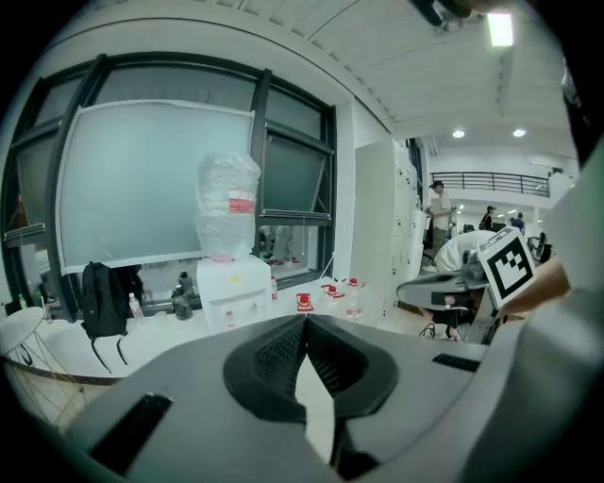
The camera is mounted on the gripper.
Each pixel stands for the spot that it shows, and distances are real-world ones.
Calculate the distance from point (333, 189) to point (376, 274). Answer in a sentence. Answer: The distance is about 1.02 metres.
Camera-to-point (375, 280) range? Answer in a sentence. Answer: I'd say 1.24 metres.
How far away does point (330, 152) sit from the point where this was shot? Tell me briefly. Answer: Looks like 1.47 metres.
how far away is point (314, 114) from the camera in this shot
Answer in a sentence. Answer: The camera is 1.43 metres from point (314, 114).
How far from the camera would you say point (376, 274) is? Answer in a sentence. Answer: Point (376, 274) sits about 1.24 metres away.
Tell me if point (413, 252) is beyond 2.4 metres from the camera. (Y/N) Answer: N
